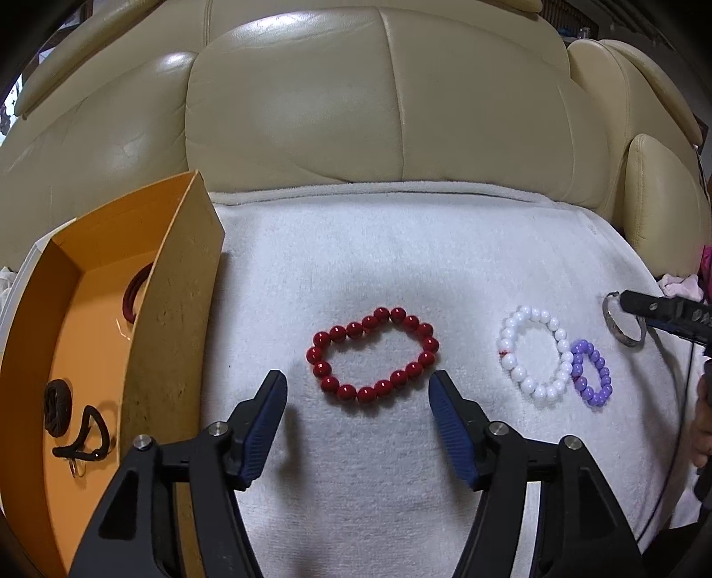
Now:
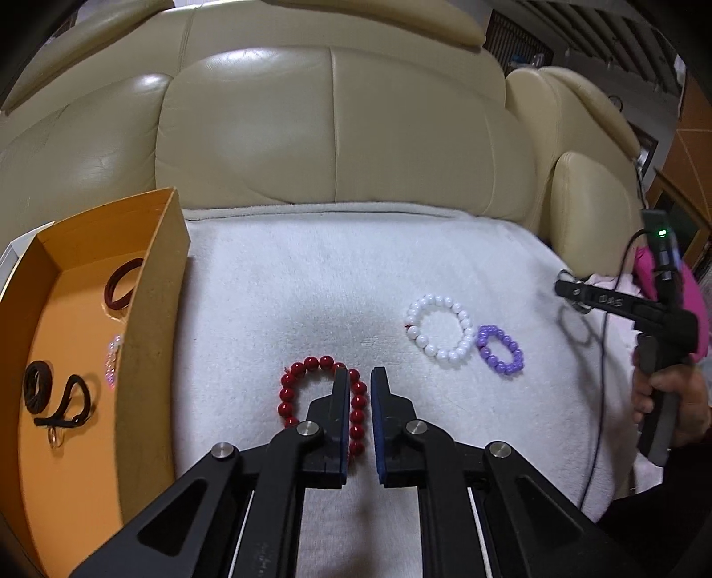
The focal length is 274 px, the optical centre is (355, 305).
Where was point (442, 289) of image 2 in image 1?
[536, 295]
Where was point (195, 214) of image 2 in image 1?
[234, 198]
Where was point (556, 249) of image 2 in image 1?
[631, 243]
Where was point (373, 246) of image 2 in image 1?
[454, 238]
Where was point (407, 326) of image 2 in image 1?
[503, 352]
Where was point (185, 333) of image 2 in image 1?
[218, 357]
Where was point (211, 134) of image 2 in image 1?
[247, 105]
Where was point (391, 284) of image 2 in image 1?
[480, 290]
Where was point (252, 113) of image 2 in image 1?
[294, 79]
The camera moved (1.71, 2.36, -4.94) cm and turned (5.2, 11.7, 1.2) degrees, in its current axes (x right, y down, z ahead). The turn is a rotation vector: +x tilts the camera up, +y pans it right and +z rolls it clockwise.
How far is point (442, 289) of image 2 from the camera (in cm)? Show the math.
Match in image 1: (536, 295)
Lens distortion: too large to triangulate
Depth by eye: about 25.0 cm
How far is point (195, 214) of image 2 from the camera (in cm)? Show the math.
Match in image 1: (234, 198)
Lens distortion: too large to triangulate
Depth by eye: about 27.5 cm
